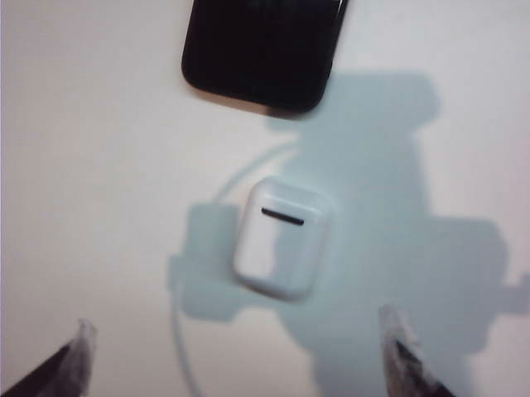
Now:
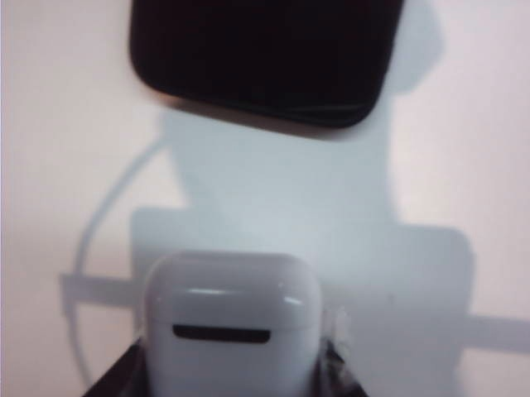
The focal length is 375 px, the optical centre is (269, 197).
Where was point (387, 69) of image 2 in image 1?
[326, 76]
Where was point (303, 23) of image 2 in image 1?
[278, 48]
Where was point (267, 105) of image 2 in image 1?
[256, 95]
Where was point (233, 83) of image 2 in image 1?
[237, 82]
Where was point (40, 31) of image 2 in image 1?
[126, 51]
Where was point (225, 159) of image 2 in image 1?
[231, 129]
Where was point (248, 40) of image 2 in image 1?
[247, 58]
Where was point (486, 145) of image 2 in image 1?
[385, 122]
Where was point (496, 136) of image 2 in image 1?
[390, 116]
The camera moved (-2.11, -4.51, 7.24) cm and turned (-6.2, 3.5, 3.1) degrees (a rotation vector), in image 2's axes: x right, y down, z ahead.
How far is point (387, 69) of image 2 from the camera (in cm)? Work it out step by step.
Match in image 1: (326, 76)
Lens distortion: small
With the camera's turn undone = (326, 76) rotated by (6.2, -3.5, -3.1) degrees = (297, 28)
Parallax in x = 297 − 387 = -90 px
Pixels from centre = 297 − 269 = 28 px
Depth = (focal length × move right − pixels from centre × move ahead) / parallax = (375 × (-2.11) − 28 × 7.24) / (-90) = (-791.25 − 202.72) / (-90) = -993.97 / (-90) = 11.0 cm
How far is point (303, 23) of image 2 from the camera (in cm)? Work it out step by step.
Match in image 1: (278, 48)
Lens distortion: small
With the camera's turn undone = (278, 48) rotated by (6.2, -3.5, -3.1) degrees = (245, -1)
Parallax in x = 245 − 303 = -58 px
Pixels from centre = 245 − 269 = -24 px
Depth = (focal length × move right − pixels from centre × move ahead) / parallax = (375 × (-2.11) − (-24) × 7.24) / (-58) = (-791.25 − (-173.76)) / (-58) = -617.49 / (-58) = 10.6 cm
